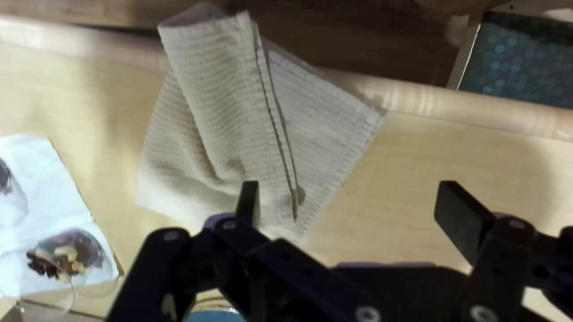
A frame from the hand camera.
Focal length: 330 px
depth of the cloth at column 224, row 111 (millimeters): 289
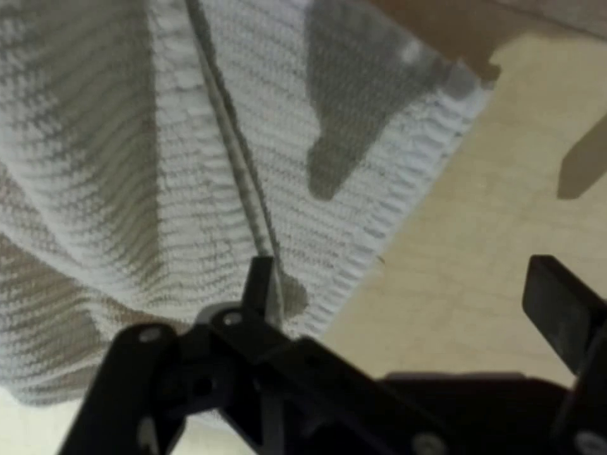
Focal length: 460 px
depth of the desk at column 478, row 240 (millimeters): 189
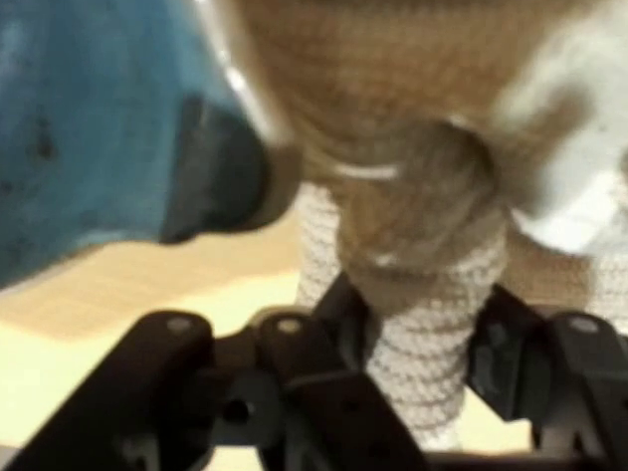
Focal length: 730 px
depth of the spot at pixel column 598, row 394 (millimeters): 103
